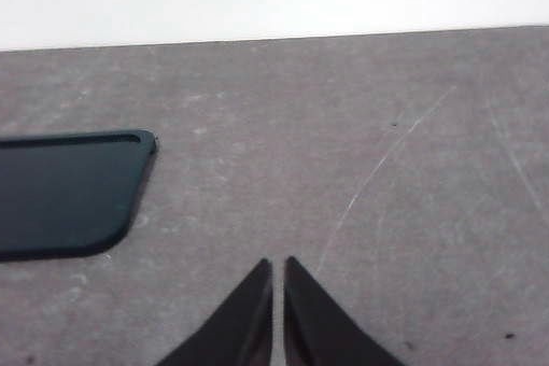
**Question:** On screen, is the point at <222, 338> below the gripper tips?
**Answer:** yes

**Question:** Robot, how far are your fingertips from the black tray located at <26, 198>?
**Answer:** 31.4 centimeters

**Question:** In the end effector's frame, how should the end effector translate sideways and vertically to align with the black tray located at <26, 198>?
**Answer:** 19.0 centimeters to the left and 9.1 centimeters down

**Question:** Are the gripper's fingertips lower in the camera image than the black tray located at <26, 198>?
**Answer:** yes

